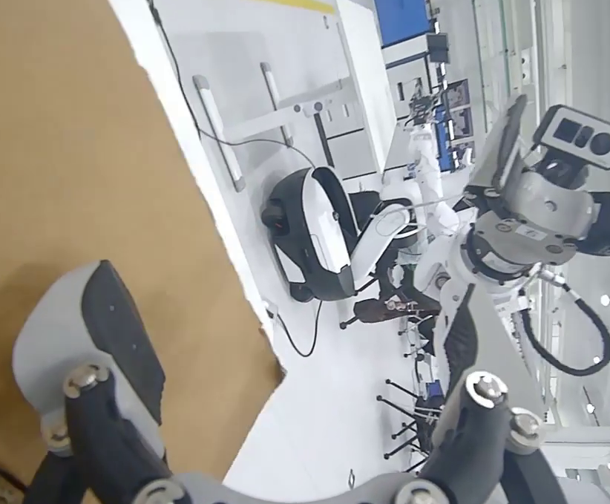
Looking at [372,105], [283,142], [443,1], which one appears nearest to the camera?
[372,105]

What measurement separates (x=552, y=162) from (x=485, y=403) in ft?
1.061

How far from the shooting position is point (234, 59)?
73.49 inches

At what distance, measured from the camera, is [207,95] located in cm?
151.3

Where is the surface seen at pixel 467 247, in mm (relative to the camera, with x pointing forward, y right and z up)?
(334, 151, 4)

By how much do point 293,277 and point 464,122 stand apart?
4.931 metres

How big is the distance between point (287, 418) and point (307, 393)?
0.272 m

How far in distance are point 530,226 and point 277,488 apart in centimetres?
176.8

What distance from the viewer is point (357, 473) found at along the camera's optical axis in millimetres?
2587

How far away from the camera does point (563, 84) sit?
521.4 cm

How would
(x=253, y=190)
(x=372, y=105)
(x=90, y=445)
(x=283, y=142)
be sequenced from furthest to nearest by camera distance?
1. (x=283, y=142)
2. (x=253, y=190)
3. (x=372, y=105)
4. (x=90, y=445)

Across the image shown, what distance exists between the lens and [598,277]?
5.397 m

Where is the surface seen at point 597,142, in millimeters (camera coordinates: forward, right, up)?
(295, 244, 92)

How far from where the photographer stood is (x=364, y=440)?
284.7 cm

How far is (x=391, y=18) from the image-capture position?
17.430 feet

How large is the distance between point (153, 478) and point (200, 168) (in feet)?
1.390

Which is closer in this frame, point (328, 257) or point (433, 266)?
point (433, 266)

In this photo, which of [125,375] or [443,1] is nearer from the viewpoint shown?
[125,375]

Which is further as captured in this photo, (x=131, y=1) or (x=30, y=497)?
(x=131, y=1)

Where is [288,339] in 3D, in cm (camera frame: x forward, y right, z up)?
(190.6, -8.7, -47.6)

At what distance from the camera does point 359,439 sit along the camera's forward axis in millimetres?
2753

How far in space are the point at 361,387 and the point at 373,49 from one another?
2437mm

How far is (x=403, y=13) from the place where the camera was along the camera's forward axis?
5.236 meters
